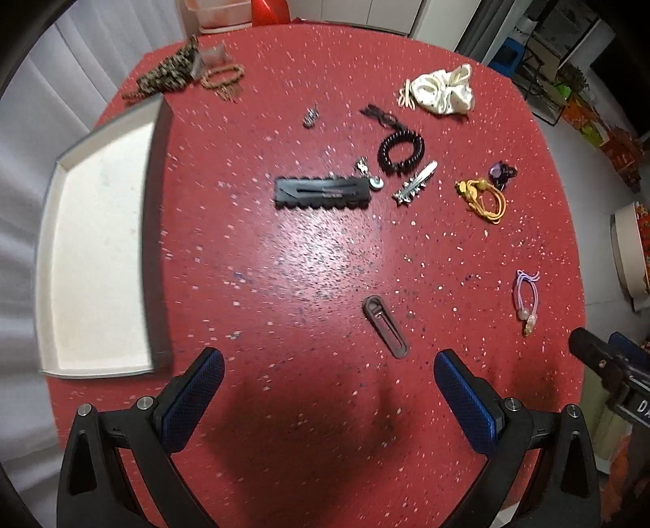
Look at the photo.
[request] In this image, which is closer: the point at x=162, y=401 or the point at x=445, y=174?
[reply] the point at x=162, y=401
[request] How far apart, point to point, are the point at x=445, y=174 and the point at x=314, y=99 in meters?
[reply] around 0.165 m
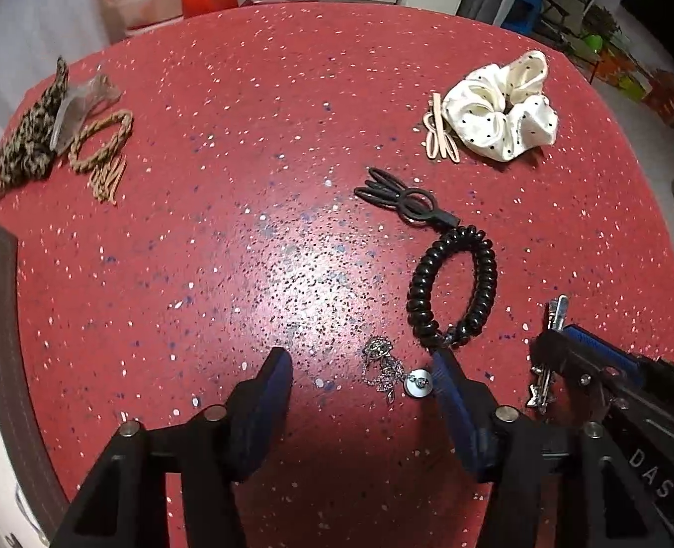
[request] In this image, which is closer: the point at x=419, y=425 or the point at x=205, y=108?
[reply] the point at x=419, y=425
[request] How far apart, point to point, are the point at x=289, y=240 and the point at x=419, y=425 in meters?
[reply] around 0.104 m
